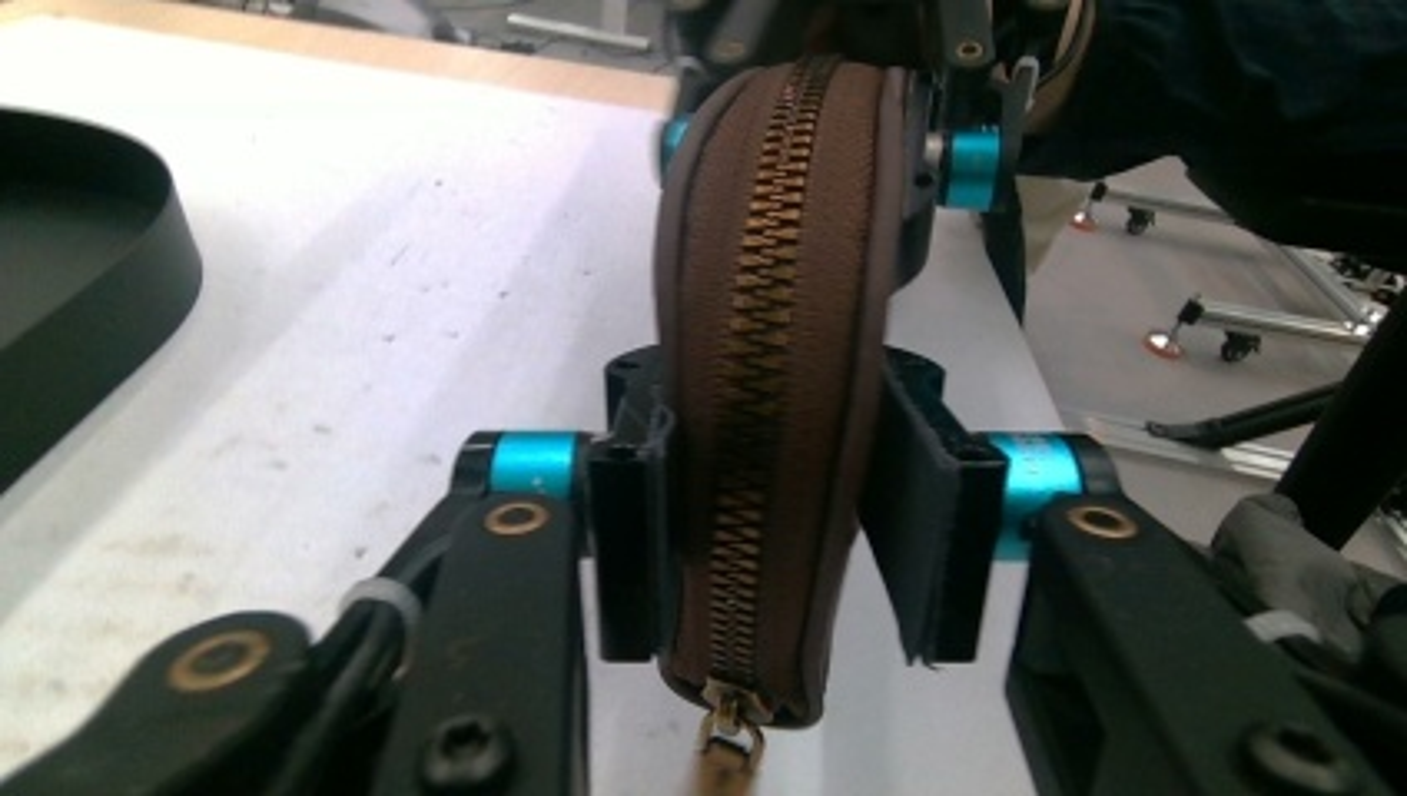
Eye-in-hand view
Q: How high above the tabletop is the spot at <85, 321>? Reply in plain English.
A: It's 23 mm up.
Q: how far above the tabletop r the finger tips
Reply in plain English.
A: The tips are 71 mm up.
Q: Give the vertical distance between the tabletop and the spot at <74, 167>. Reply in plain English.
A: It's 15 mm up.
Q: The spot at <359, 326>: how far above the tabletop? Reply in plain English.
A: Its height is 0 mm.
